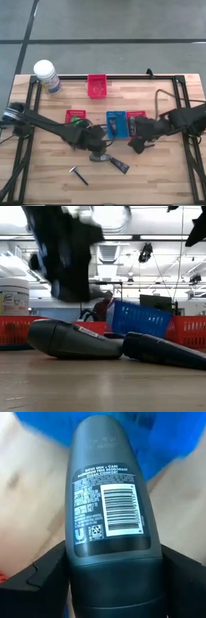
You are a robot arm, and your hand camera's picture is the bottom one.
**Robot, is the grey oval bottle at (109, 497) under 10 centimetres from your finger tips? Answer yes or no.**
Yes

